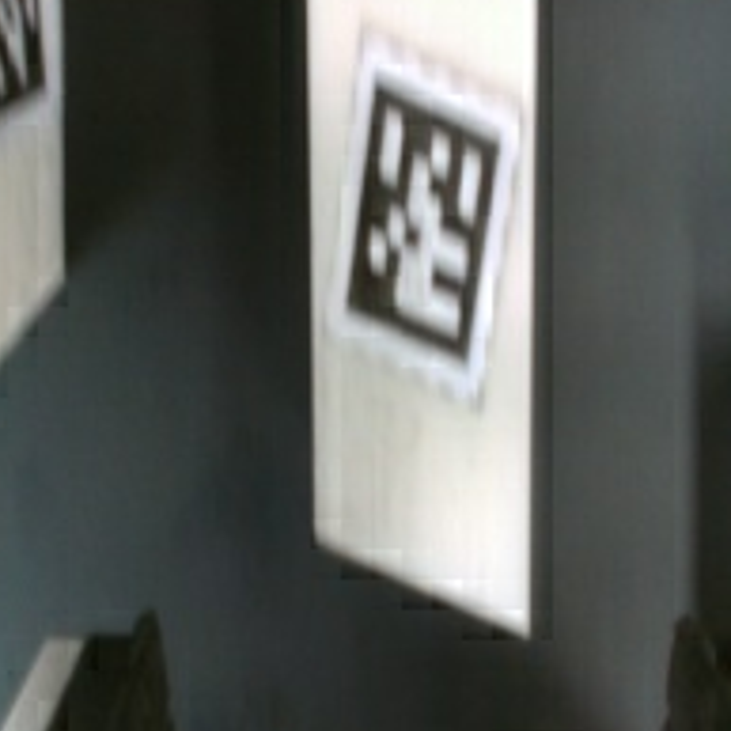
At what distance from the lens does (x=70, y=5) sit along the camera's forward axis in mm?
120

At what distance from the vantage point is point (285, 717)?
0.129 meters

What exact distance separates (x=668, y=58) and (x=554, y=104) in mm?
25

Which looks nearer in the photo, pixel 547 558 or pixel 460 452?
pixel 460 452

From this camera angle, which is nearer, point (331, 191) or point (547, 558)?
point (331, 191)

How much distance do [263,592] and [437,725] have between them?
0.041 metres

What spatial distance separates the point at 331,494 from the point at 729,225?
0.095 metres

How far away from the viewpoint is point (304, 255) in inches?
4.90

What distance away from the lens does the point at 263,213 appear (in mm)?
124

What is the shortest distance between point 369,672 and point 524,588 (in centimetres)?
4.7

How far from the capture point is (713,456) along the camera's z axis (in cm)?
13.1

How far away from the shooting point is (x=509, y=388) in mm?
92

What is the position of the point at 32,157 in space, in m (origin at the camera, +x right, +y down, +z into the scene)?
(-0.061, -0.021, 0.110)

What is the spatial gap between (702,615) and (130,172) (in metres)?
0.134

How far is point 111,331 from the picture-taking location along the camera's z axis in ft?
0.406

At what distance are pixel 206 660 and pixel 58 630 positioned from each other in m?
0.030

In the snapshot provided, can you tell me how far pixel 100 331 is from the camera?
124mm

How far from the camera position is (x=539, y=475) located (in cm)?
12.9

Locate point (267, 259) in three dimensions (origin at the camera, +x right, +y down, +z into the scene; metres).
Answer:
(-0.020, -0.012, 0.124)

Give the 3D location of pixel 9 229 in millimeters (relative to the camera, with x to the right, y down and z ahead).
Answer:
(-60, -13, 103)

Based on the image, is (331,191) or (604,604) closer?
(331,191)
